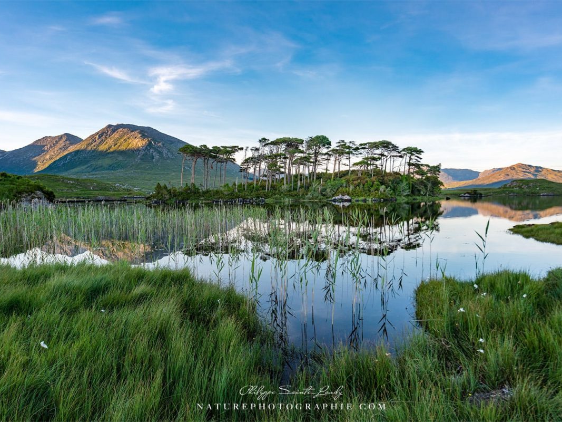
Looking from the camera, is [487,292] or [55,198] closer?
[487,292]

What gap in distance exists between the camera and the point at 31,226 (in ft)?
40.4

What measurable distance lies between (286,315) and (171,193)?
52.4 metres

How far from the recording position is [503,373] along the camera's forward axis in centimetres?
298

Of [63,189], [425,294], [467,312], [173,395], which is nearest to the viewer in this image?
[173,395]

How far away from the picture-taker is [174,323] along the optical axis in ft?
13.5

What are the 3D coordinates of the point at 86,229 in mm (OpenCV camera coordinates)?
(-10701, 1010, 14706)

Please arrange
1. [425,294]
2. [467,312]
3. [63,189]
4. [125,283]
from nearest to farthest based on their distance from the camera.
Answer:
[467,312]
[125,283]
[425,294]
[63,189]

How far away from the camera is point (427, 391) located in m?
2.49

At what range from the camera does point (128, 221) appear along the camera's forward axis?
16.0m

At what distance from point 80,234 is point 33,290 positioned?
11994mm

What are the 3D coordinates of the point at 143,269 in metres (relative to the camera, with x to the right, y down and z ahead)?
(-3.60, 1.54, 6.93)

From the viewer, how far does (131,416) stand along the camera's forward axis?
7.46 ft

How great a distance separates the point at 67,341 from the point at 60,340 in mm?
114

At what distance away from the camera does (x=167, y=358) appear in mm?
3260

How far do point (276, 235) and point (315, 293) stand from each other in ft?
7.23

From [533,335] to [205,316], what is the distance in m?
5.23

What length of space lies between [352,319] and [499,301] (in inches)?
119

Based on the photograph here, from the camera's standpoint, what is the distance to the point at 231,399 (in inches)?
115

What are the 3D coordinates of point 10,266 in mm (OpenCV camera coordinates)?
(-6724, 1376, 6721)

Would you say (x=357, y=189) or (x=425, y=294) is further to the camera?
(x=357, y=189)

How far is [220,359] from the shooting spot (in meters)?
3.41

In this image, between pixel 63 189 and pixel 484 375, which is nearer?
pixel 484 375
